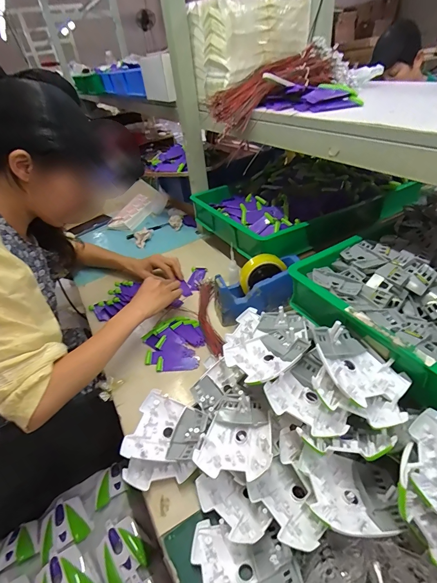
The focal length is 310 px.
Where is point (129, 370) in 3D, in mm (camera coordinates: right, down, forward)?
(-171, 151, 592)

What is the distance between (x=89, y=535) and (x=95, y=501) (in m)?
0.061

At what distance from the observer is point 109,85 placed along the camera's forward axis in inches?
51.42

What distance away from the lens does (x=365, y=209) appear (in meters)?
0.758

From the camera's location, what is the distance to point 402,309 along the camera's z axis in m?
0.457

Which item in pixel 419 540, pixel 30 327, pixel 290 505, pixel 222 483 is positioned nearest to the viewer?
pixel 419 540

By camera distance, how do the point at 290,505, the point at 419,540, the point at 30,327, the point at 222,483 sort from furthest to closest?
the point at 30,327
the point at 222,483
the point at 290,505
the point at 419,540

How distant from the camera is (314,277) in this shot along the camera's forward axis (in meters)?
0.489

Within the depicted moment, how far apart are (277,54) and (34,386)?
0.796 metres

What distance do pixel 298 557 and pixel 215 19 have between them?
2.843 feet

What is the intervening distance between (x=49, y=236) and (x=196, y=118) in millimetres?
466

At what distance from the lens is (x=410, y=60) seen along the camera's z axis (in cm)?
117.4

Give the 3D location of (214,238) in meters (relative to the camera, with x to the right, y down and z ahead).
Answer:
(-0.013, -0.168, 0.981)

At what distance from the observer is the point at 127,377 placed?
58.1 centimetres

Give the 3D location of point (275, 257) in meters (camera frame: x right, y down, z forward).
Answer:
(0.117, -0.070, 0.642)

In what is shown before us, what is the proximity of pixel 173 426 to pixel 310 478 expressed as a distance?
0.657 ft

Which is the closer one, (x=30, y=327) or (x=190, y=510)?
(x=190, y=510)

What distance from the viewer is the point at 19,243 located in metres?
0.588

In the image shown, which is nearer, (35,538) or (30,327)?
(30,327)

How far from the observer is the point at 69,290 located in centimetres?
112.7

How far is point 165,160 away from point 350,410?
887mm

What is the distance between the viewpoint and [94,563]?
0.558 m

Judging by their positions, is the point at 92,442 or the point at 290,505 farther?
the point at 92,442
